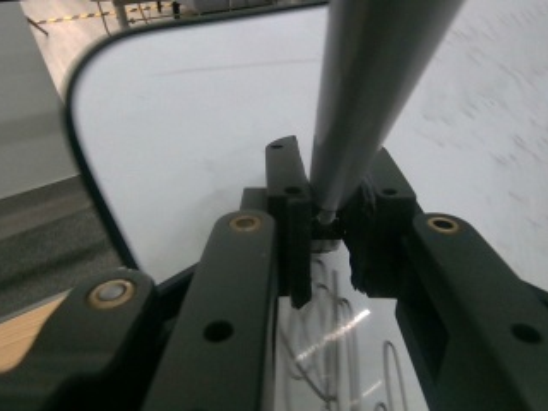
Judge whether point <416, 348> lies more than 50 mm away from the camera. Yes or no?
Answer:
Yes.
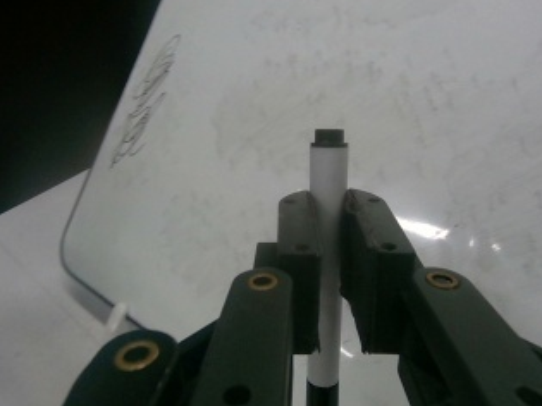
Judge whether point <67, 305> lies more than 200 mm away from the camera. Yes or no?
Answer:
Yes.
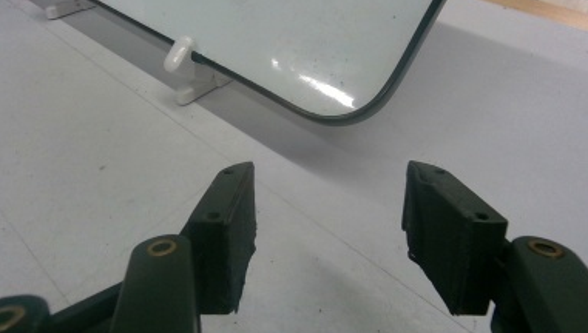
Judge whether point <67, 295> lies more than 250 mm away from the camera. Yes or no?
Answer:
No.
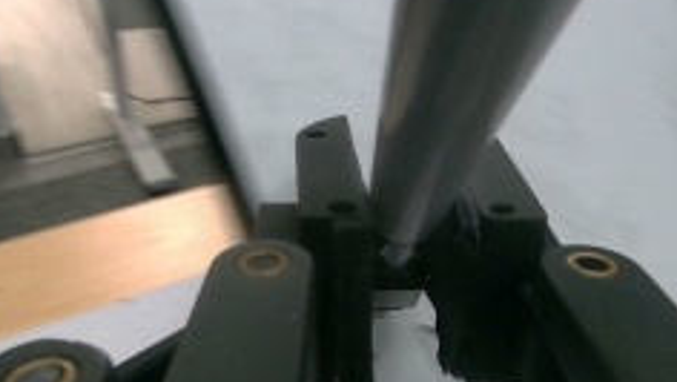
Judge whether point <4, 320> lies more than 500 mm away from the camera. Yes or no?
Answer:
No.
